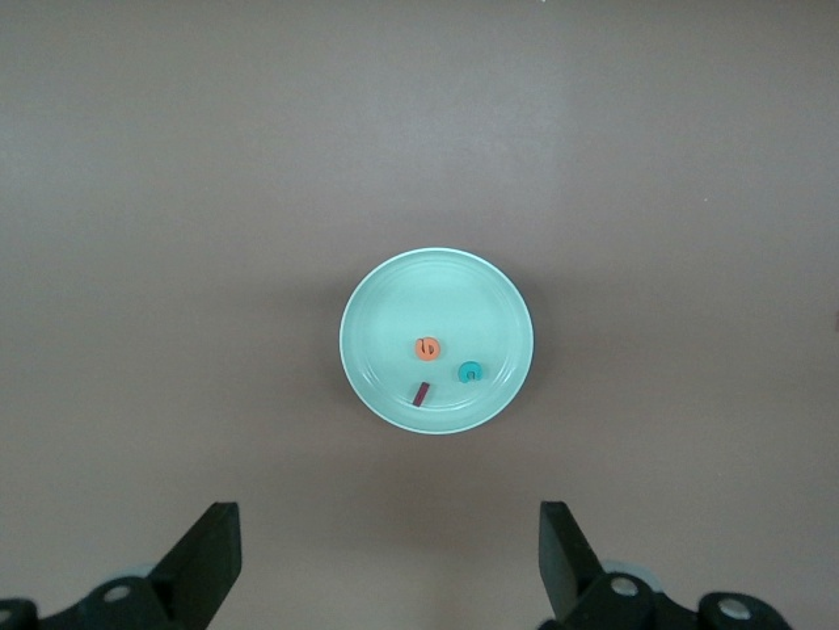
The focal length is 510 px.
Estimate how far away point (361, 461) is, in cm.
57.8
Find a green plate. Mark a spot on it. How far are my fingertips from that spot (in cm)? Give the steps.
Where the fingertips would meet: pixel (391, 513), depth ~ 16.4 cm
Green plate: pixel (447, 295), depth ~ 52.7 cm
Ahead = object depth - fingertip depth = 52.7 - 16.4 = 36.3 cm
Right of the fingertips ~ 3.5 cm
Down from the fingertips ~ -8.8 cm
Total distance = sqrt(ahead**2 + right**2 + down**2) = sqrt(36.3**2 + 3.5**2 + (-8.8)**2) = 37.5 cm
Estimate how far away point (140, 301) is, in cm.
54.6
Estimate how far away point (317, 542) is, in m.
0.604
